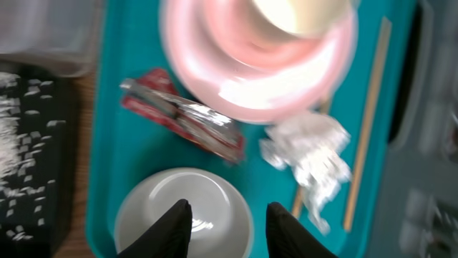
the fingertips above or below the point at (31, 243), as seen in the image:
above
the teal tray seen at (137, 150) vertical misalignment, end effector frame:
down 52 mm
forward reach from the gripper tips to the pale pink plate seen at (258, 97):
158 mm
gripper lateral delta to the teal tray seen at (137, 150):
left 94 mm
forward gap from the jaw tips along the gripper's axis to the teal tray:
135 mm
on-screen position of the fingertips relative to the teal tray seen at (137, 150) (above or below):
below
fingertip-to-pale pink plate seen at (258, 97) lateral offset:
right 30 mm
